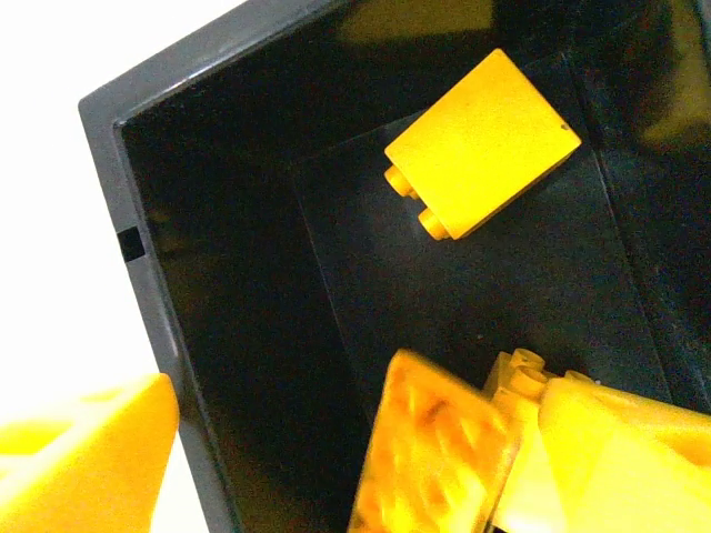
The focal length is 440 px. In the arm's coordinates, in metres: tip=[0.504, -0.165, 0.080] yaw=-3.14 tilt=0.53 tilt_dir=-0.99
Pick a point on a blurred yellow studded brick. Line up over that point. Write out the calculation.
Blurred yellow studded brick: at (433, 454)
Going straight down, the gripper lands at: (390, 362)
Error right in the image ~ 0.014 m
Error up in the image ~ -0.022 m
Image right, in the arm's axes = (cos(yaw), sin(yaw)) = (cos(-3.14), sin(-3.14)) = (-1.000, -0.002)
Image up, in the arm's axes = (-sin(yaw), cos(yaw)) = (0.002, -1.000)
Move = error right * image right + error up * image up = 0.014 * (-1.000, -0.002) + (-0.022) * (0.002, -1.000) = (-0.014, 0.022) m
Target = tip + move = (0.504, -0.165) + (-0.014, 0.022) = (0.490, -0.143) m
Distance to move = sqrt((-0.014)**2 + 0.022**2) = 0.026 m
Already lined up (within 0.02 m)? 0.026 >= 0.02, so no
